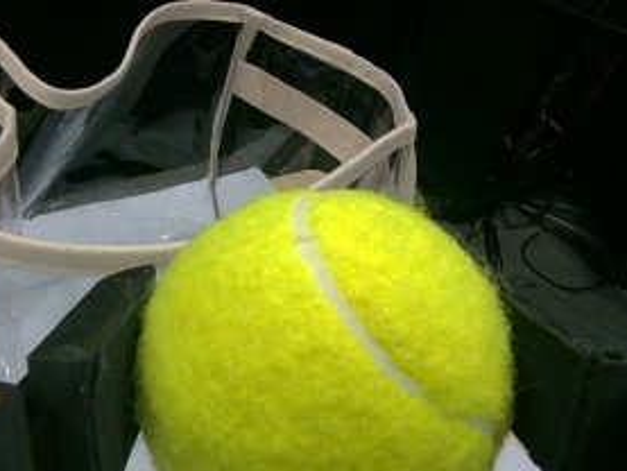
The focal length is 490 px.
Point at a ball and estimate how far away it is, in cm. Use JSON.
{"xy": [327, 367], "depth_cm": 6.4}
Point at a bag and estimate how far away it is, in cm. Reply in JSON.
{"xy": [168, 146], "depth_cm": 40.7}
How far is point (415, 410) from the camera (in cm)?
6.5
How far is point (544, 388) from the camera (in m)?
0.077
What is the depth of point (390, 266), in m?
0.068
